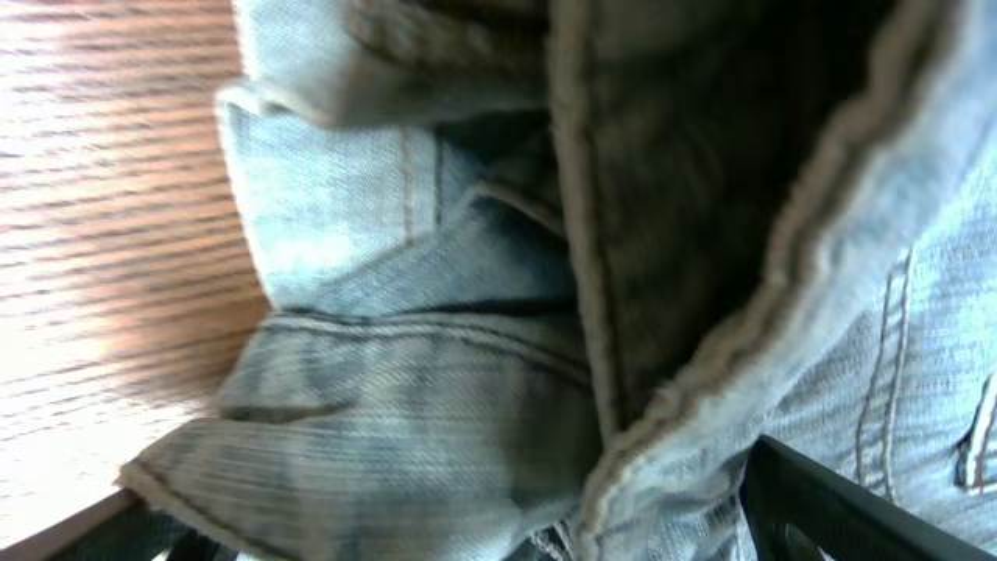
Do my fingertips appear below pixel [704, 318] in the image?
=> yes
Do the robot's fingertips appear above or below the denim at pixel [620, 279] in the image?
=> below
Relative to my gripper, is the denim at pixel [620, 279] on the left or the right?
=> right
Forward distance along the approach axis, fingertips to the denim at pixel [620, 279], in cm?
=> 0.8
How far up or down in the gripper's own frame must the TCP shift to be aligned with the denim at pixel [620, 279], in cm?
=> up: 3.4
